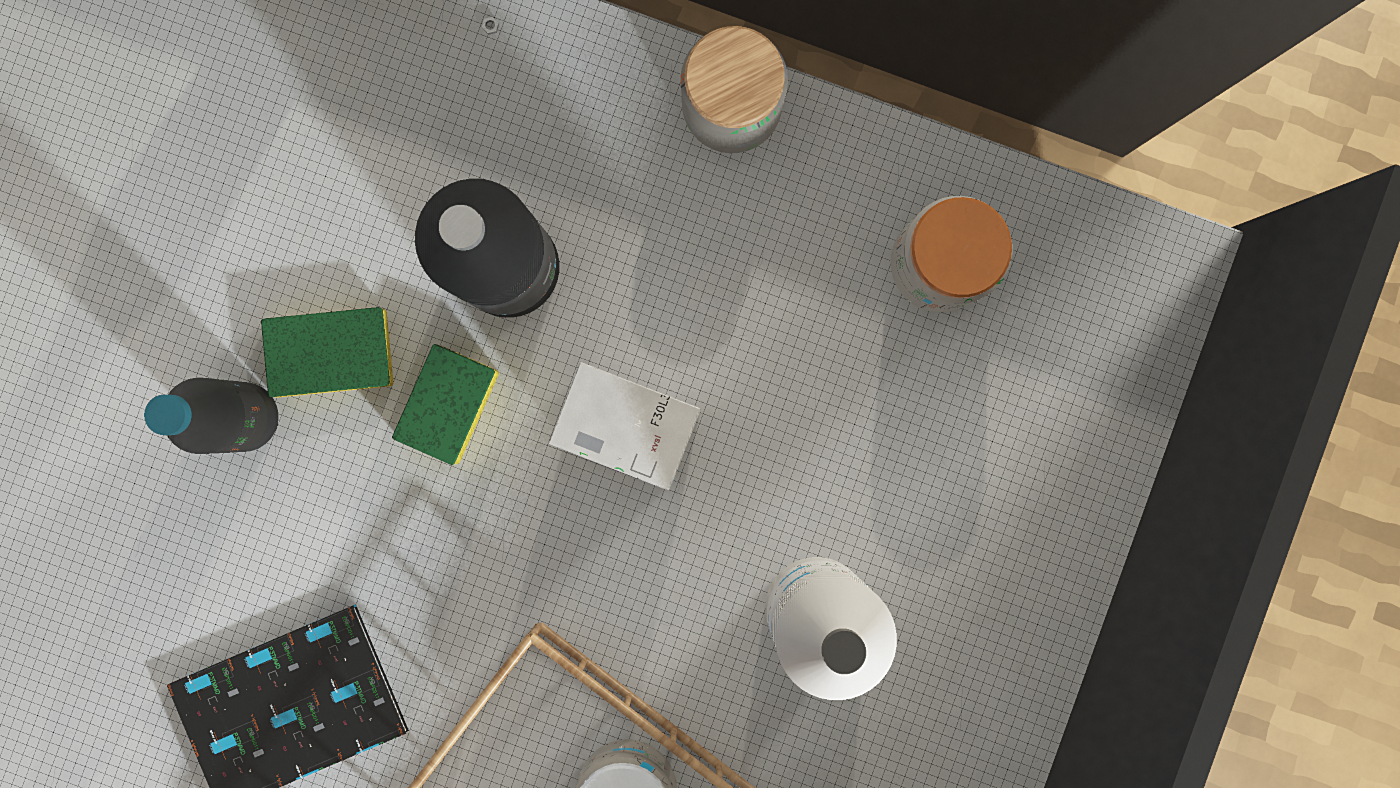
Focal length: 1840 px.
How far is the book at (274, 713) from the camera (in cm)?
155.3
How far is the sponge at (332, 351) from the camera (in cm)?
154.8
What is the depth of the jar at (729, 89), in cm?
145.4
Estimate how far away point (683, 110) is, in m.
1.538
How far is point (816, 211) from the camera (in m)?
1.577
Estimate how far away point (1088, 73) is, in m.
2.076
